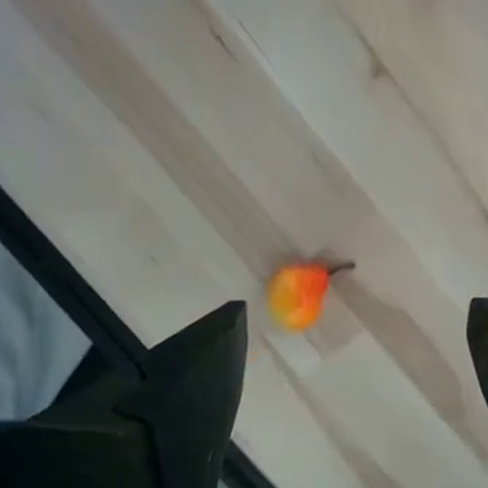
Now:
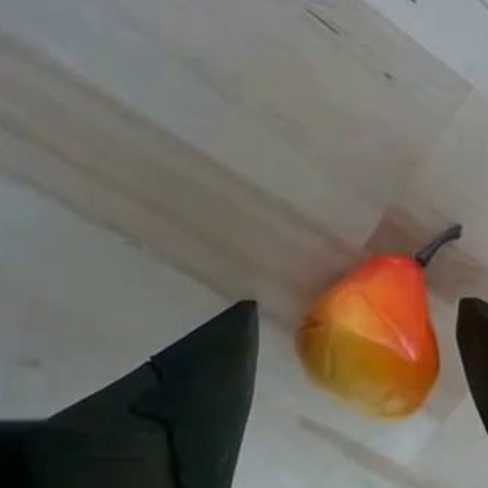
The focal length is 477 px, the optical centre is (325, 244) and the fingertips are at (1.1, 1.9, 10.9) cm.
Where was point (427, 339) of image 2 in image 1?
[318, 303]
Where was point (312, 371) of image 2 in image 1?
[266, 298]
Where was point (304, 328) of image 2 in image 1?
[267, 281]
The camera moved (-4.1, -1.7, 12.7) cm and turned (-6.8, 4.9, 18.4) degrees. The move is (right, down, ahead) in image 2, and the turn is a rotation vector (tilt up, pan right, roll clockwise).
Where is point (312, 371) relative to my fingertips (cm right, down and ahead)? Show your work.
Match in image 1: (266, 298)
Lens distortion: small
With the camera's turn undone = (266, 298) rotated by (6.8, -4.9, -18.4) degrees = (237, 265)
Disparity in y = 265 - 371 = -106 px
Pixels from centre = 265 - 244 = 21 px
Depth = (focal length · move down - pixels from centre · move ahead) / disparity = (477 · (-1.7) - 21 · 12.7) / (-106) = (-810.9 - 266.7) / (-106) = -1077.6 / (-106) = 10.2 cm
Right of the camera = (x - centre x) · depth / focal length = (312 - 325) · 10.2 / 477 = -0.3 cm
Down from the camera = (y - centre y) · depth / focal length = (371 - 244) · 10.2 / 477 = 2.7 cm
From the fingertips = (right, down, depth) - fingertips = (-0.3, 2.7, 10.2) - (1.1, 1.9, 10.9) = (-1.4, 0.8, -0.7) cm
Would closing now pinch that exact spot? yes
